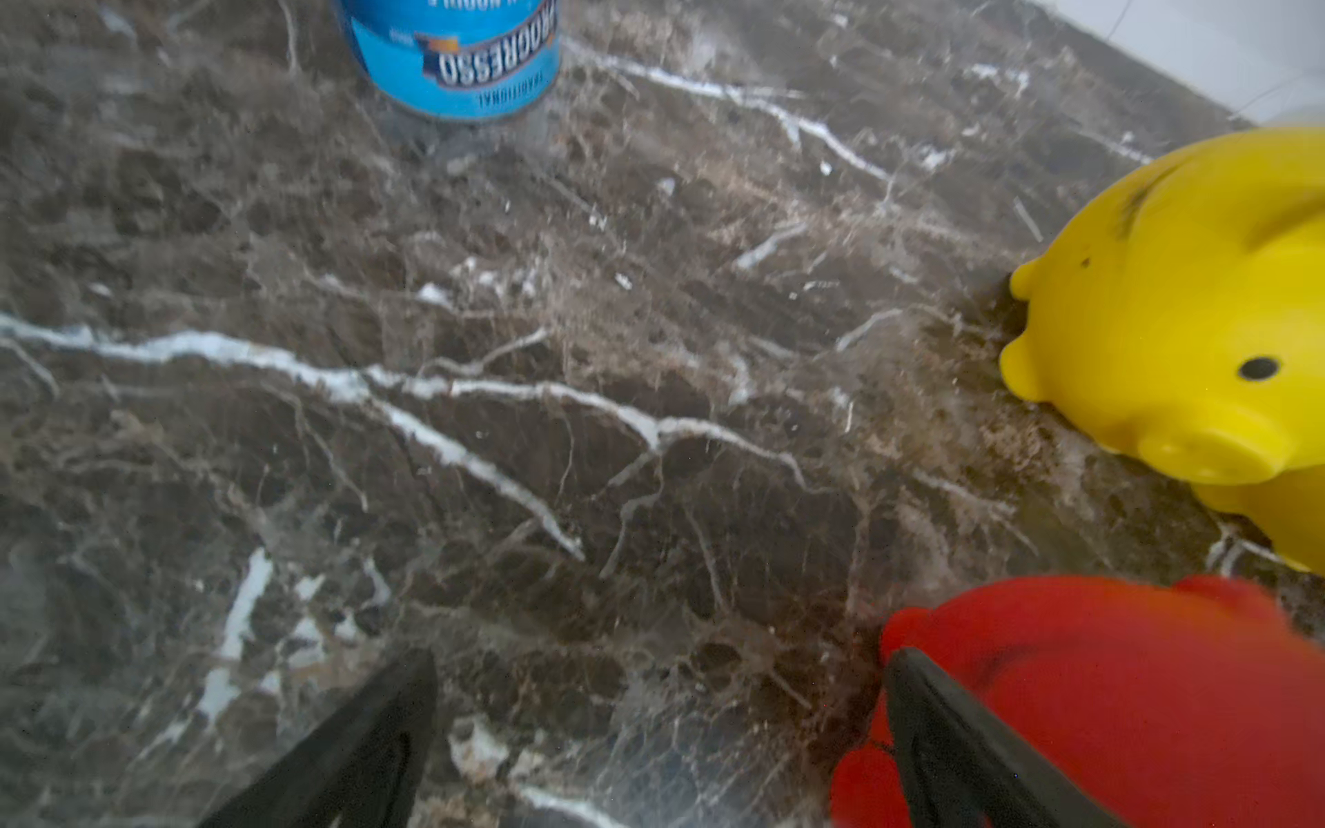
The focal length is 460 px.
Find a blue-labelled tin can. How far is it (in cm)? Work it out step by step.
Position in the image: (462, 58)
Opposite edges: (358, 60), (559, 60)
Span in the image = 559 - 358 = 201 px
Actual span: about 7.5 cm
Distance = focal length * actual span / span in the image = 460 * 7.5 / 201 = 17.2 cm
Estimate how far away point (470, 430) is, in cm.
15.4
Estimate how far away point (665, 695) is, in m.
0.144
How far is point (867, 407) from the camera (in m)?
0.191
